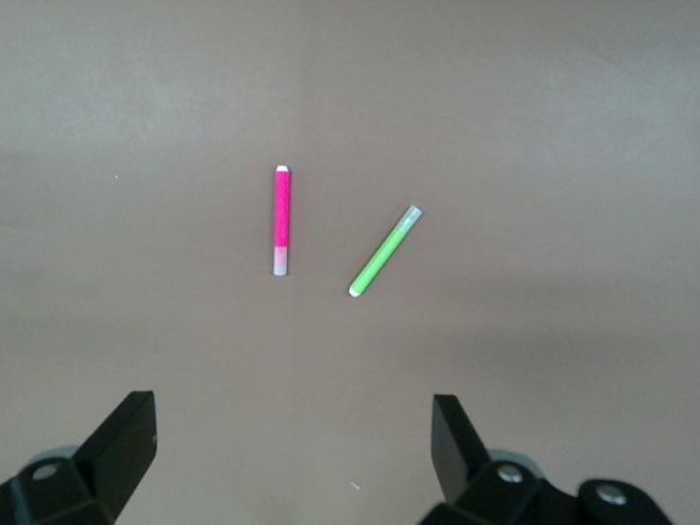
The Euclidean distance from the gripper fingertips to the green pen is 426 millimetres.
